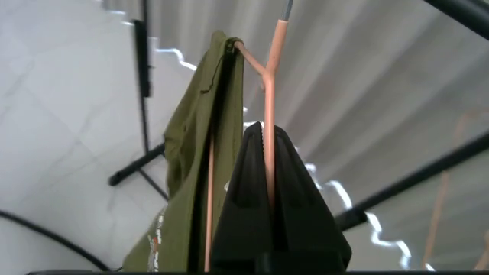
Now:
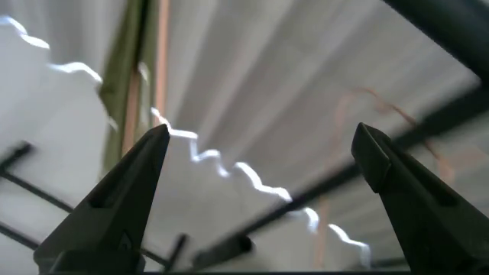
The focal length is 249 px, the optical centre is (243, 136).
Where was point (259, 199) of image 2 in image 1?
hidden
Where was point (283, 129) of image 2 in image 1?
[384, 152]
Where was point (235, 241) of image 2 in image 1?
[352, 214]
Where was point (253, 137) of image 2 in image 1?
[352, 157]
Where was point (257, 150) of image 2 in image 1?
[354, 171]
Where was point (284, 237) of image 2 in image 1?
[371, 262]
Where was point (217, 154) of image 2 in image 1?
[313, 169]
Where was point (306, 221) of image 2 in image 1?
[397, 254]
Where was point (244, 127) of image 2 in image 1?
[345, 147]
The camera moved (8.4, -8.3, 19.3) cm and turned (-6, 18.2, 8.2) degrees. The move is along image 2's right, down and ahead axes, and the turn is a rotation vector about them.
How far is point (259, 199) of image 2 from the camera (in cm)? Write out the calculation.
Same point in image 1: hidden, so can't triangulate
Depth ≈ 129.8 cm
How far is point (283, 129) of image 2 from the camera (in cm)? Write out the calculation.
Same point in image 1: (384, 152)
Lens distortion: small
Corrected for the turn = (384, 152) rotated by (6, -18.2, -8.2) degrees = (292, 113)
Disparity in y = 113 − 129 = -16 px
Pixels from centre = 113 − 136 = -23 px
Depth = (focal length × move down − pixels from centre × move ahead) / disparity = (249 × (-8.3) − (-23) × 19.3) / (-16) = (-2066.7 − (-443.9)) / (-16) = -1622.8 / (-16) = 101.4 cm
